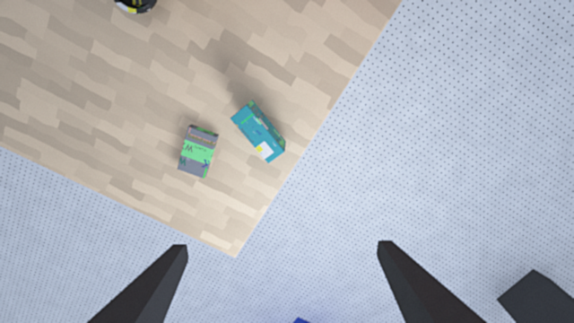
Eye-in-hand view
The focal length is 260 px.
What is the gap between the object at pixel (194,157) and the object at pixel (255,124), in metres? 0.044
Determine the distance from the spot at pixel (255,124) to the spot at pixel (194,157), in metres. 0.119
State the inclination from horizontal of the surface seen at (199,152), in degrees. 0
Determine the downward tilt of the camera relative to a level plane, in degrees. 69
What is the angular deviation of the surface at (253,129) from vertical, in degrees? 90
